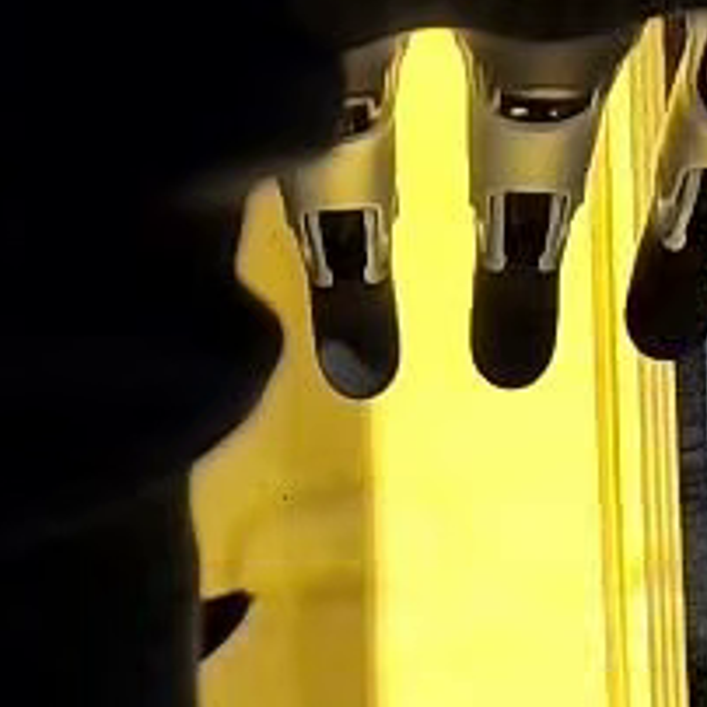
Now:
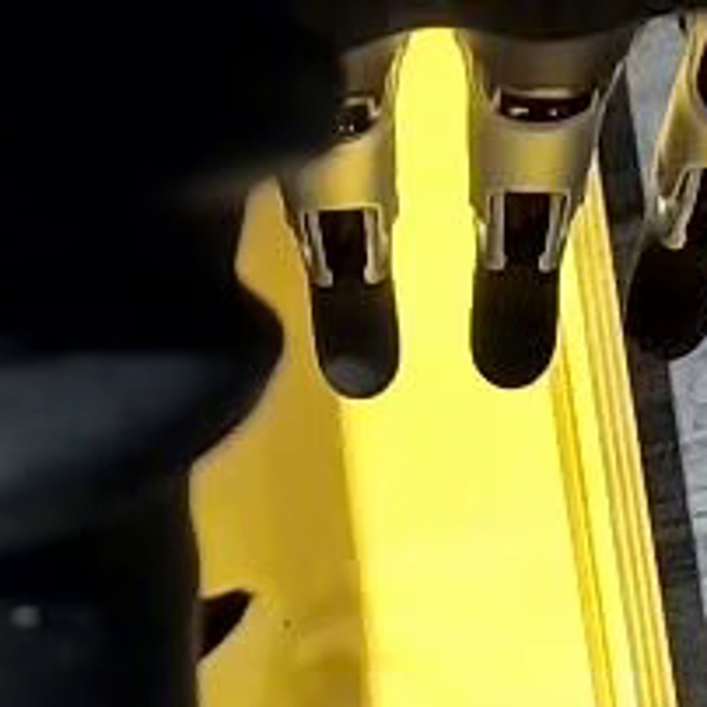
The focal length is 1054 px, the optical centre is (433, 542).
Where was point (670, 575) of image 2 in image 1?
[691, 501]
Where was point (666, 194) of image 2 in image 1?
on the gripper
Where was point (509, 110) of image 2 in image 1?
on the gripper
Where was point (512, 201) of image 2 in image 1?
on the gripper
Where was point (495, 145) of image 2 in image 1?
on the gripper
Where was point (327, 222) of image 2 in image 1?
on the gripper
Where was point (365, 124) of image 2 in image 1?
on the gripper
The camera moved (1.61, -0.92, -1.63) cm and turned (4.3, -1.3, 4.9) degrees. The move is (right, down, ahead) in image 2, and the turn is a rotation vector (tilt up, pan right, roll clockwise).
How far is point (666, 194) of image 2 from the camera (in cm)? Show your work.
Match in image 1: it moves with the camera, so can't triangulate
Depth ~ 13.2 cm
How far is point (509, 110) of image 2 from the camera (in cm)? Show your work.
Match in image 1: it moves with the camera, so can't triangulate
Depth ~ 12.1 cm
